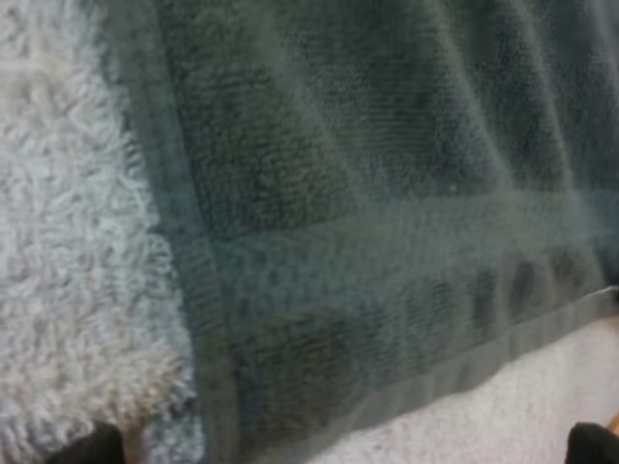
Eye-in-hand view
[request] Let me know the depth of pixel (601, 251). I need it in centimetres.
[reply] 28.9
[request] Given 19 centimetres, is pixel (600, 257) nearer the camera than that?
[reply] no
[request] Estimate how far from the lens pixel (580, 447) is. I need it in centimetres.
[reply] 9.6
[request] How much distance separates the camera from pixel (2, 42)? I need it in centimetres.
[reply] 8.8
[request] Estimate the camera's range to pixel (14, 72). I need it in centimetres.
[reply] 9.0
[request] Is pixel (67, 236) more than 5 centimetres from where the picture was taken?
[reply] yes
